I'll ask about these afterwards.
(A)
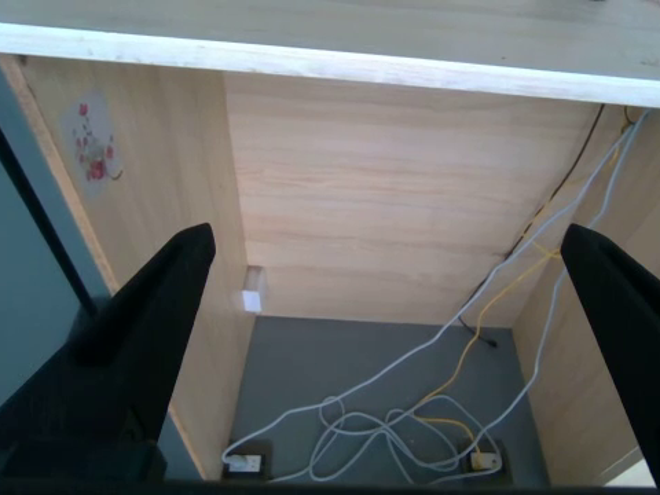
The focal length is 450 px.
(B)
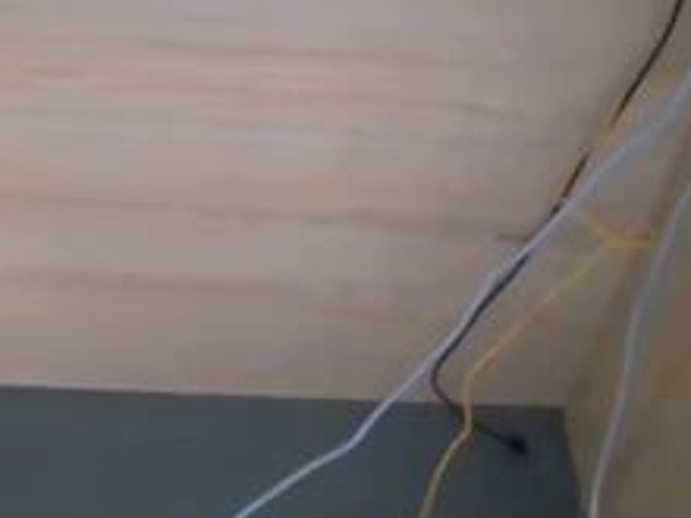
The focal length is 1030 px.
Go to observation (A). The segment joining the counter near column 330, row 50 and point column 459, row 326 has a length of 45 inches.
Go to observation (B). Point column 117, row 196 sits 42 inches from the camera.
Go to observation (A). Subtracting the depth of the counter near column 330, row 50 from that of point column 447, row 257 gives 34 inches.
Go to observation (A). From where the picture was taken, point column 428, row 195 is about 39 inches away.
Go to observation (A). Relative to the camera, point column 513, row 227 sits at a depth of 41 inches.
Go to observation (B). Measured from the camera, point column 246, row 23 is 36 inches away.
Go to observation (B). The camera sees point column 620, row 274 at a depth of 45 inches.
